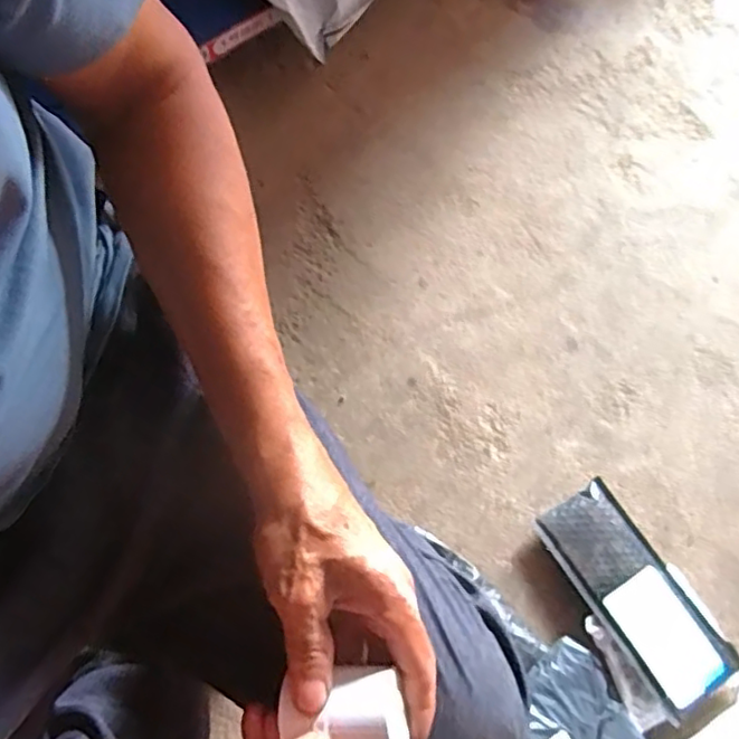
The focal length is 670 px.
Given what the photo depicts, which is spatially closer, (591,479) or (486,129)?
(591,479)

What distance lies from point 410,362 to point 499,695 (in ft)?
1.775

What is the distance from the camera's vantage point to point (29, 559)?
15.74 inches

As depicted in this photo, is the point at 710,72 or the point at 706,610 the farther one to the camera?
the point at 710,72

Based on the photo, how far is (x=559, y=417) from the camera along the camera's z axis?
0.933 meters

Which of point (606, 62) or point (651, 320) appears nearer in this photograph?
point (651, 320)

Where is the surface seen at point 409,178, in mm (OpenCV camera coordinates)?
(61, -292, 1012)

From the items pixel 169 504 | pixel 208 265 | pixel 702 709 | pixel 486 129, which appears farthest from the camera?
pixel 486 129

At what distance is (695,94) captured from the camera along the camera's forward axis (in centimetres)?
114.5

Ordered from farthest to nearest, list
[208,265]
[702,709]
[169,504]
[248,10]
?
[248,10] > [702,709] > [169,504] > [208,265]

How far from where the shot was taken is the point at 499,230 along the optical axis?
3.313 ft

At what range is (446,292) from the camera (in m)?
0.973

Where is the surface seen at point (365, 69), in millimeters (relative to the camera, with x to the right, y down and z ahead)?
(-7, -493, 1071)

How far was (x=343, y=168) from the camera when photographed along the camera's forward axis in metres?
1.008

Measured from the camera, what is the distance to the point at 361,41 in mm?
1076

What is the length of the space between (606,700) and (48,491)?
64.7cm

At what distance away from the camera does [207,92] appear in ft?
1.178

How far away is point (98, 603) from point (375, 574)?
173 millimetres

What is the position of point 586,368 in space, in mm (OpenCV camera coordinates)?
(293, -5, 953)

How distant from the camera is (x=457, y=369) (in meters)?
0.937

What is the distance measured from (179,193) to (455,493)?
0.630 meters

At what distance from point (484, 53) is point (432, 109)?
0.562ft

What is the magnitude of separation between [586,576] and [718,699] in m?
0.188
